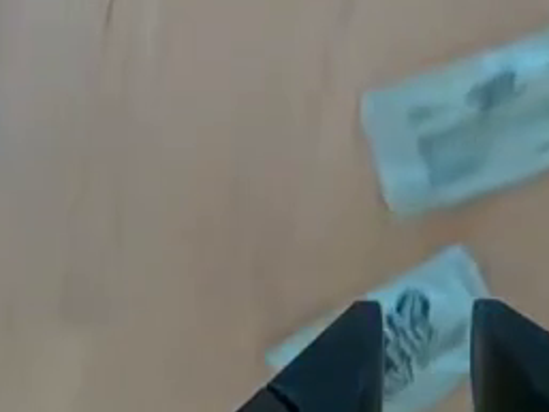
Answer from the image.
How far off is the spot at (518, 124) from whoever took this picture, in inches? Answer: around 6.8 in
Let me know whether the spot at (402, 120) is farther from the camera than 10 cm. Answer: yes
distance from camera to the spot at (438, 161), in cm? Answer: around 17.7 cm
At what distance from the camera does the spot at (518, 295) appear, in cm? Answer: around 17.5 cm
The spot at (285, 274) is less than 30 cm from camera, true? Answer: yes
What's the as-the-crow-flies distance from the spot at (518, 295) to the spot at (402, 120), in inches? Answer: around 2.2 in
